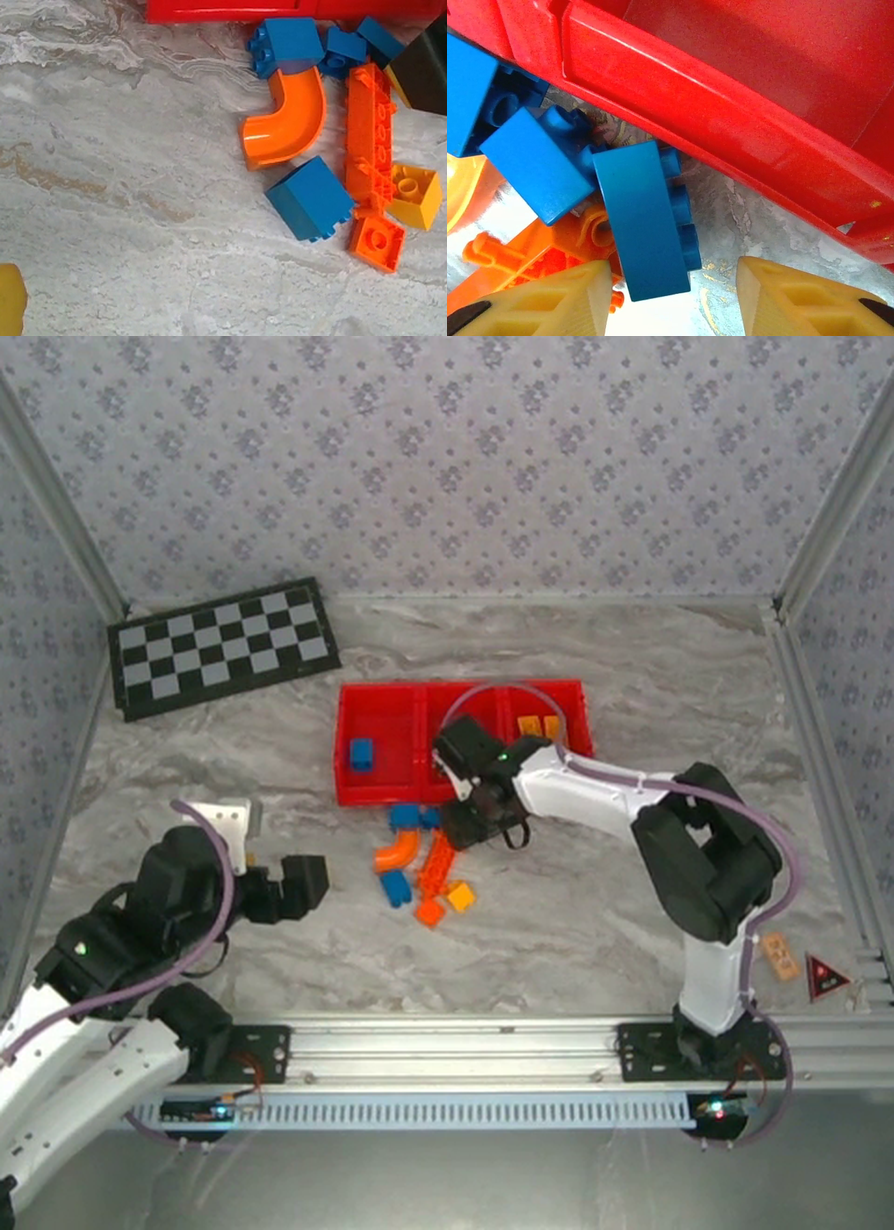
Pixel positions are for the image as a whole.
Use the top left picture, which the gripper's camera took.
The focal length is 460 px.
- How close are the fingertips to the yellow brick at (x=415, y=194), distance-wise?
- ~9.7 inches
- Do you need to move left to be aligned with the blue cube at (x=310, y=199)? True or false?
- false
- What is the projected distance from the fingertips to the blue cube at (x=310, y=199) along the approach direction?
- ~6.2 inches
